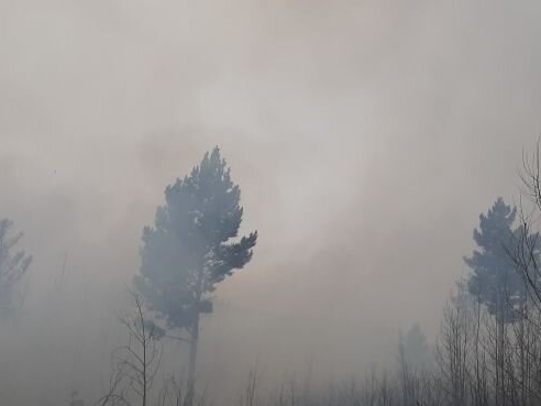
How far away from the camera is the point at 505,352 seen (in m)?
27.0

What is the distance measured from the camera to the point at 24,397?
1782 inches

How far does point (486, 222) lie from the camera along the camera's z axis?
35.6m

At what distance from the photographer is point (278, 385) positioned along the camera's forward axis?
191 feet

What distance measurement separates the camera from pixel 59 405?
45.1 metres

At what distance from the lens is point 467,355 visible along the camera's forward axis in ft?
105

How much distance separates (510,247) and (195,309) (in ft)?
55.7

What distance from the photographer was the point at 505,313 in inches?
1277

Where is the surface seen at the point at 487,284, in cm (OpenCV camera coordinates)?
(1263, 478, 3458)

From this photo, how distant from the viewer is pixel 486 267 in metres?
35.0

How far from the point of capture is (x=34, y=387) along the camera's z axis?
158 feet

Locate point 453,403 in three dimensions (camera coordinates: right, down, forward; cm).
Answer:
(874, 963, 2821)

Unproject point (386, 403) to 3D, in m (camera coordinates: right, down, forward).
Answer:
(5.36, 9.36, 27.19)
